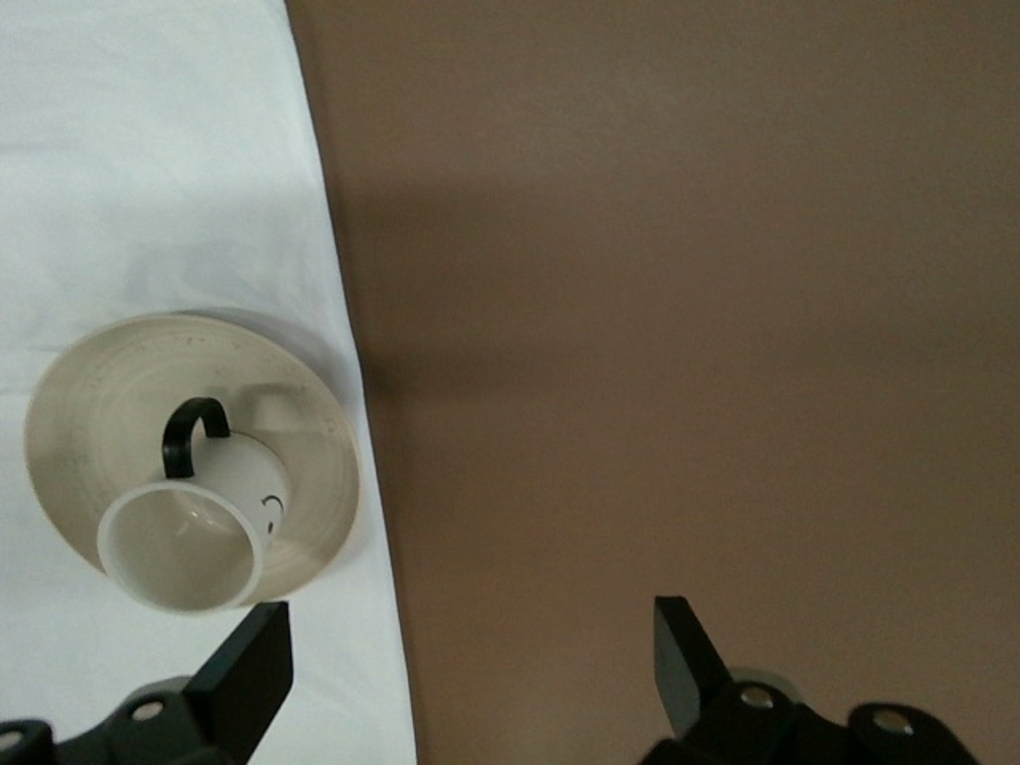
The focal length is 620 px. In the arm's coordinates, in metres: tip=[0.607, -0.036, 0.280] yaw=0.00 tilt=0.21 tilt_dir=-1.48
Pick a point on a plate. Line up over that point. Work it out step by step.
Plate: at (96, 400)
Spot straight below the gripper: (485, 341)
Error right in the picture ≈ -0.268 m
Error up in the picture ≈ -0.032 m
Picture right, in the arm's axes = (cos(yaw), sin(yaw)) = (cos(0.00), sin(0.00)) = (1.000, 0.000)
Picture up, in the arm's axes = (-sin(yaw), cos(yaw)) = (0.000, 1.000)
Move = error right × picture right + error up × picture up = -0.268 × (1.000, 0.000) + (-0.032) × (0.000, 1.000) = (-0.268, -0.032) m
New position = tip + move = (0.607, -0.036) + (-0.268, -0.032) = (0.339, -0.068) m
Length of the move = √((-0.268)² + (-0.032)²) = 0.270 m
Lined up before moving (within 0.02 m)? 0.270 ≥ 0.02, so no
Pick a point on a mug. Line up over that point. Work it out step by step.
Mug: at (184, 544)
Spot straight below the gripper: (485, 341)
Error right in the picture ≈ -0.222 m
Error up in the picture ≈ -0.139 m
Picture right, in the arm's axes = (cos(yaw), sin(yaw)) = (cos(0.00), sin(0.00)) = (1.000, 0.000)
Picture up, in the arm's axes = (-sin(yaw), cos(yaw)) = (0.000, 1.000)
Move = error right × picture right + error up × picture up = -0.222 × (1.000, 0.000) + (-0.139) × (0.000, 1.000) = (-0.222, -0.139) m
New position = tip + move = (0.607, -0.036) + (-0.222, -0.139) = (0.385, -0.175) m
Length of the move = √((-0.222)² + (-0.139)²) = 0.262 m
Lined up before moving (within 0.02 m)? 0.262 ≥ 0.02, so no
